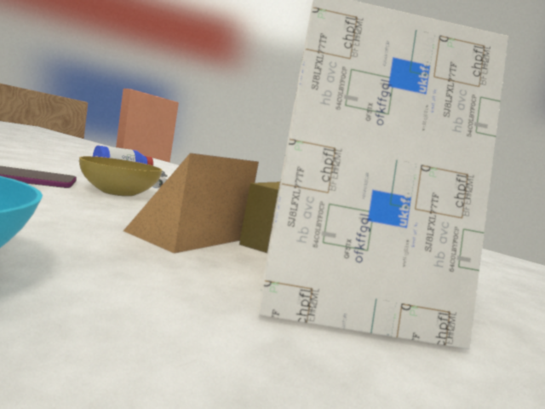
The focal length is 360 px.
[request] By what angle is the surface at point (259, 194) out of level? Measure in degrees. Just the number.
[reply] 90
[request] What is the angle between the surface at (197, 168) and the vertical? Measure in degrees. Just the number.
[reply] 0
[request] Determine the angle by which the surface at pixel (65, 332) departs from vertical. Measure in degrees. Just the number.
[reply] 90
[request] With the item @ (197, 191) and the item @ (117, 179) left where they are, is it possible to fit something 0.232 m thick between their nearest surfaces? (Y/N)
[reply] N.
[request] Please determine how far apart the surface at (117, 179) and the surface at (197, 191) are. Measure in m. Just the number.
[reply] 0.203
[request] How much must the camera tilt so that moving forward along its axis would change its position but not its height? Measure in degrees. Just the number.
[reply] 9
